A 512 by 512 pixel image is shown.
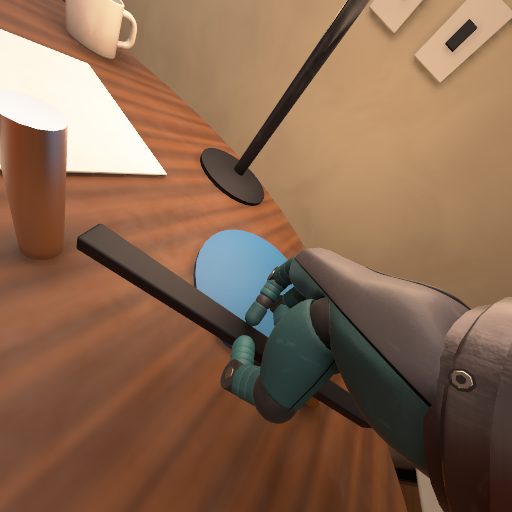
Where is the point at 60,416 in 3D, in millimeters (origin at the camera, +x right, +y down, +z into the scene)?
(-124, 102, 126)

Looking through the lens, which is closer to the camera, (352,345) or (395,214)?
(352,345)

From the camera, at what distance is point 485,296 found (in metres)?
1.05

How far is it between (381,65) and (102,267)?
1405mm

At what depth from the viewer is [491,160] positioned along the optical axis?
2.894ft

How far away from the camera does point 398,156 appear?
40.60 inches

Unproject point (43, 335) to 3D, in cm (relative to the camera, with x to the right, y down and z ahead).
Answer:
(-15.0, 5.6, 14.0)

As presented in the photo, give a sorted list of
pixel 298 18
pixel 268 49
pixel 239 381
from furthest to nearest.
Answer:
pixel 268 49, pixel 298 18, pixel 239 381

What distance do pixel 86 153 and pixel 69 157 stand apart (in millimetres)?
21

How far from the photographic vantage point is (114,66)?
38.6cm

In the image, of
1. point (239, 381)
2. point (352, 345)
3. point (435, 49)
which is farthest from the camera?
point (435, 49)

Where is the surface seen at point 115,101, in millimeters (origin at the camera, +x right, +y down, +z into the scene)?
(-233, -256, 330)

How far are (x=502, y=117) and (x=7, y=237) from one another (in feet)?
4.93

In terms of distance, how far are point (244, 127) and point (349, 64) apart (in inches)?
26.39

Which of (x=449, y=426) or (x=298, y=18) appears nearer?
(x=449, y=426)

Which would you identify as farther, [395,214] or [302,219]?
[302,219]

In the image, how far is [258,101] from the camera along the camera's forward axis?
1.27 metres

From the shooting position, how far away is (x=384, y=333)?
0.05 meters

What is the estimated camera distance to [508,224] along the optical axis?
0.92 m

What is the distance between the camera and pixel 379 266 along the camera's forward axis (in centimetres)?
126.0

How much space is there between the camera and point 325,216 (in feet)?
4.32

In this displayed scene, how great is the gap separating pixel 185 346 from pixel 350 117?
1344 mm

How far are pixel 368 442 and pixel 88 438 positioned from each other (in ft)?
1.07
